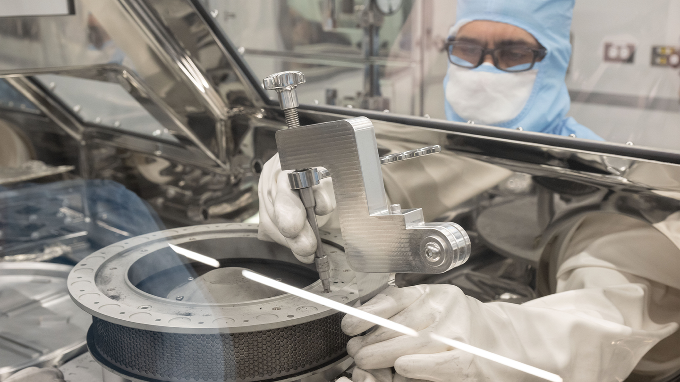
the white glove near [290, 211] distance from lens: 784 mm.
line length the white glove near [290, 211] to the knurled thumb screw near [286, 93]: 123 mm.
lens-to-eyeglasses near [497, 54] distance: 1127 mm.
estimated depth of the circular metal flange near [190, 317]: 708 mm.
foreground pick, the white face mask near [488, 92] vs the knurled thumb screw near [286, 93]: The knurled thumb screw.
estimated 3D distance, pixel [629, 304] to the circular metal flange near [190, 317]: 494 mm.
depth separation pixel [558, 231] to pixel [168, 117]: 345 mm.
